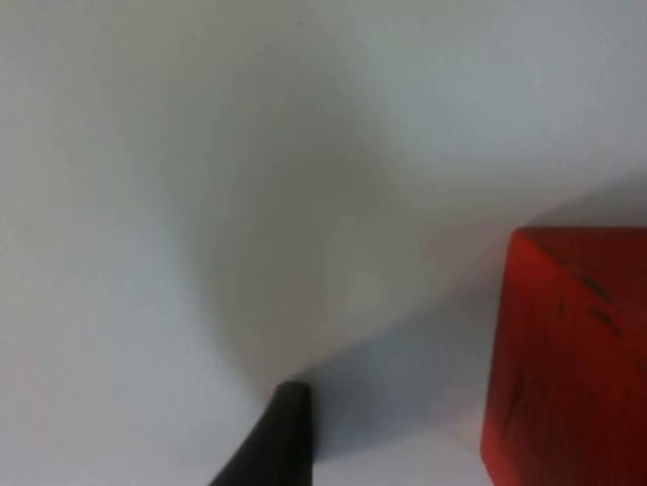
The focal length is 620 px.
[request] need distance the red cube near (570, 354) to point (474, 75)
Use a full sentence.
[reply] The estimated distance from point (474, 75) to the red cube near (570, 354) is 48 millimetres.
[request] Verify: point (420, 275) has smaller depth from the camera than the red cube near (570, 354). Return a boolean.
[reply] False
[request] Report the point-to-point distance between point (23, 443) and point (484, 53). Use a full sentence.
[reply] The vector from point (23, 443) to point (484, 53) has a length of 113 millimetres.
[request] I'm trying to figure out how much farther back point (23, 443) is than point (480, 38). Any idea? Use a full sentence.
[reply] Taking point (480, 38) as the reference, point (23, 443) is farther away by 21 millimetres.
[request] I want to know how far point (420, 275) is from point (480, 38). Use a full sentence.
[reply] The distance of point (420, 275) from point (480, 38) is about 42 millimetres.
[request] What's the distance to point (193, 402) from the camera position? Use a full sentence.
[reply] The z-distance from the camera to point (193, 402) is 123 millimetres.
[request] What distance separates point (484, 53) from the camera? Use a full sentence.
[reply] Seen from the camera, point (484, 53) lies at a depth of 103 millimetres.
